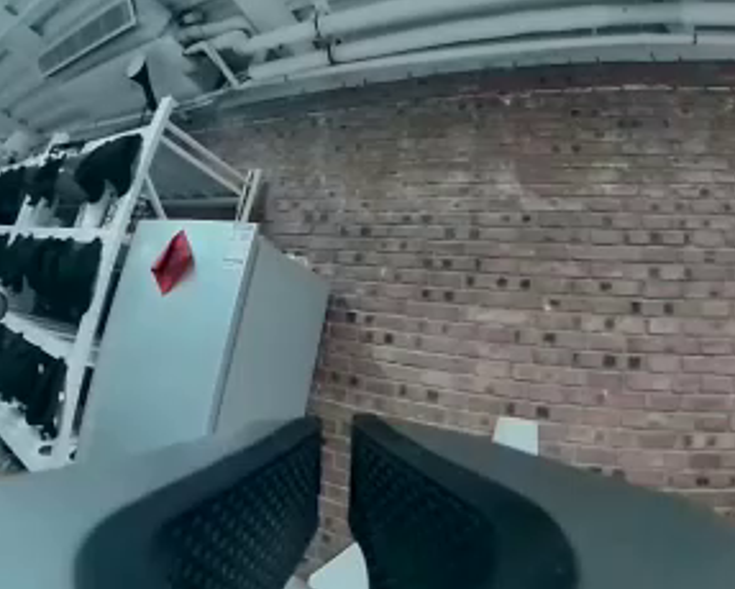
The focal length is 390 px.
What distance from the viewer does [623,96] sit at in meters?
1.35

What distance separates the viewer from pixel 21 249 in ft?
4.63

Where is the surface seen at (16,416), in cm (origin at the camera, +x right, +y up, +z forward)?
(-146.9, -59.5, 130.8)

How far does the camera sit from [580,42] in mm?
1366

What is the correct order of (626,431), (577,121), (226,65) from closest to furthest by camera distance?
(626,431), (577,121), (226,65)

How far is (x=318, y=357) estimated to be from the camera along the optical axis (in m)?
1.62

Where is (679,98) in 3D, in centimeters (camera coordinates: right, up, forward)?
(130.6, 73.2, 124.1)

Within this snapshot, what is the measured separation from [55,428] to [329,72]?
2.06 metres

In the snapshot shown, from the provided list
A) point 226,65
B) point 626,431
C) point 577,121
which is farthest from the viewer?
point 226,65

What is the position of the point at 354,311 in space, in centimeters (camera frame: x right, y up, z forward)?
(-5.2, -6.9, 160.8)

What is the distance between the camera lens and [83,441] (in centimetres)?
118.7

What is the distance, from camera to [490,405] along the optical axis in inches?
52.03

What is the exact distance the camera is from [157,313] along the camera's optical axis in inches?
47.03

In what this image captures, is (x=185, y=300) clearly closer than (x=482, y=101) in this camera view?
Yes

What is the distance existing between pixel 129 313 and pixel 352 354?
33.43 inches

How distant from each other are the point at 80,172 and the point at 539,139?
194.0cm

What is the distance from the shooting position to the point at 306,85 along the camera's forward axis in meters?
2.08

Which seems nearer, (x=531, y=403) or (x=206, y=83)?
(x=531, y=403)

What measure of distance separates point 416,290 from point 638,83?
1306mm

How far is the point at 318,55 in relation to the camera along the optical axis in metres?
1.81

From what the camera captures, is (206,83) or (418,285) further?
(206,83)

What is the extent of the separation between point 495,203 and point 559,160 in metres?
0.32

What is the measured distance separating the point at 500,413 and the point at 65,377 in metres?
1.53
